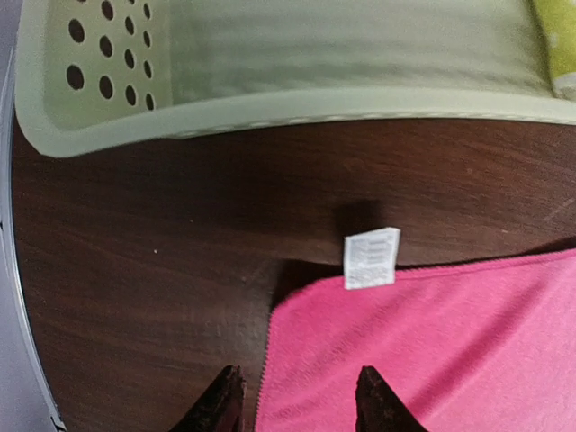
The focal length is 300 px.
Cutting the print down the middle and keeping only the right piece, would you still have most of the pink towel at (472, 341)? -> yes
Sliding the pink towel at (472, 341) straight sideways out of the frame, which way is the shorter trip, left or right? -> right
